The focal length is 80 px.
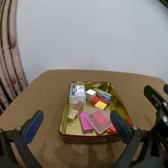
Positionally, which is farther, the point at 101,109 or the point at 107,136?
the point at 101,109

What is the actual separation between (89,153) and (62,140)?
0.073m

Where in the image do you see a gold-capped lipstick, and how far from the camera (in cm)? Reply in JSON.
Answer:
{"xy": [74, 113], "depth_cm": 21.4}

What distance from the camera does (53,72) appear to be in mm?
577

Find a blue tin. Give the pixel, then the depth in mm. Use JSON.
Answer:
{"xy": [106, 97], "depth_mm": 276}

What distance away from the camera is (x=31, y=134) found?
0.187 feet

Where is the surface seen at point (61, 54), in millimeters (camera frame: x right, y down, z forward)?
(-172, -234, 584)

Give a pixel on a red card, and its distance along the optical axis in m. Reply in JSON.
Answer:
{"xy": [98, 119], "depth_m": 0.188}

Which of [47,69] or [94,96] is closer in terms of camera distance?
[94,96]

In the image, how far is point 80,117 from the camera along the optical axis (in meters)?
0.205

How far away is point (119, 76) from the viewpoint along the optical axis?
0.521 meters

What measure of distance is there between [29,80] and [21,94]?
495 mm

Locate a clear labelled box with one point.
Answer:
(77, 93)

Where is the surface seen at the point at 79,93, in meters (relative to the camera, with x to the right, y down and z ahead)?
(-0.017, 0.033, 0.281)

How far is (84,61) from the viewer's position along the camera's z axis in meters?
0.604

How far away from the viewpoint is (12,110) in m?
0.220

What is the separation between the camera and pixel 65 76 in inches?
20.42

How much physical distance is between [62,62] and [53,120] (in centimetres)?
50.3

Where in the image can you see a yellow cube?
(100, 105)

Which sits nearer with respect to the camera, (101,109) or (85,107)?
(101,109)

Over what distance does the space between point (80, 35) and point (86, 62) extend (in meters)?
0.216

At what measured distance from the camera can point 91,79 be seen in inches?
18.70

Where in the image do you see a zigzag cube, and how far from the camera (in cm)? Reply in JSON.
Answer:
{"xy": [90, 95], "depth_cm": 28.8}
